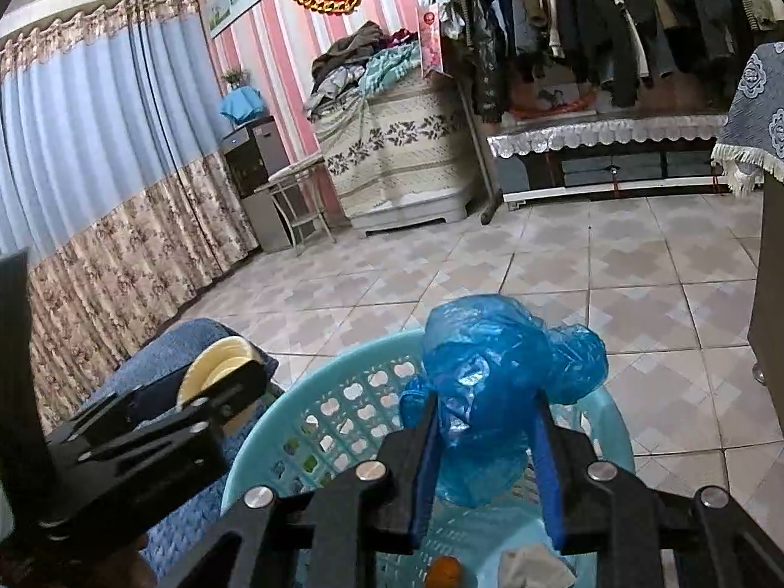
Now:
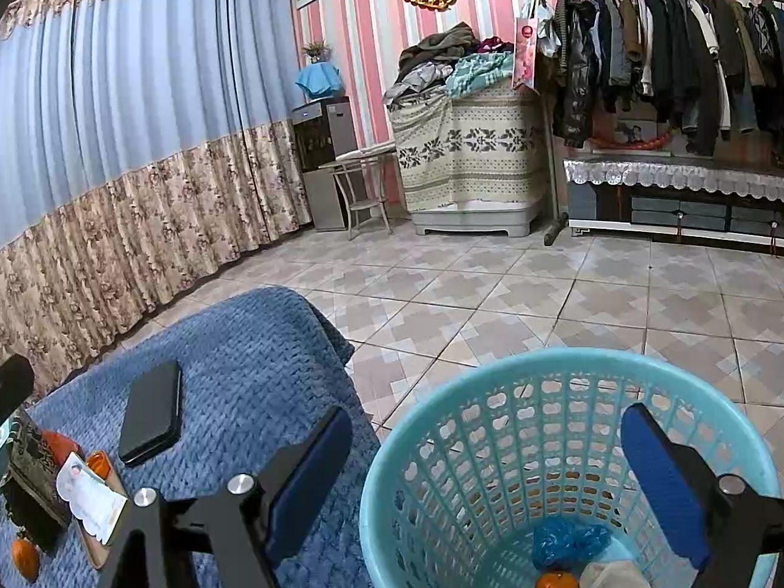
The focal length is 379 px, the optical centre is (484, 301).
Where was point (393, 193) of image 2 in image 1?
[331, 202]
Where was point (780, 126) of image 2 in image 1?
[705, 65]
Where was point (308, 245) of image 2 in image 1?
[259, 269]
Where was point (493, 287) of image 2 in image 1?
[434, 277]
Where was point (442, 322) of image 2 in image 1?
[387, 320]
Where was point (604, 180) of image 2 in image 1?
[530, 150]
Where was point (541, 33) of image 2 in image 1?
[444, 17]
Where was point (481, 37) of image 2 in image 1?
[390, 32]
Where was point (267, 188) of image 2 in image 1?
[210, 221]
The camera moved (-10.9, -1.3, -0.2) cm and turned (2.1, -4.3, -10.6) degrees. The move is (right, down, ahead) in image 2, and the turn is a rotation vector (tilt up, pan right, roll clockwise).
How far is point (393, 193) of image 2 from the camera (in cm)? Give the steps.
Same point in image 1: (331, 202)
Lens distortion: too large to triangulate
Depth by eye ≈ 253.9 cm
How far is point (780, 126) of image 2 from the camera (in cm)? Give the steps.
Same point in image 1: (705, 65)
Lens distortion: too large to triangulate
Depth by eye ≈ 115.5 cm
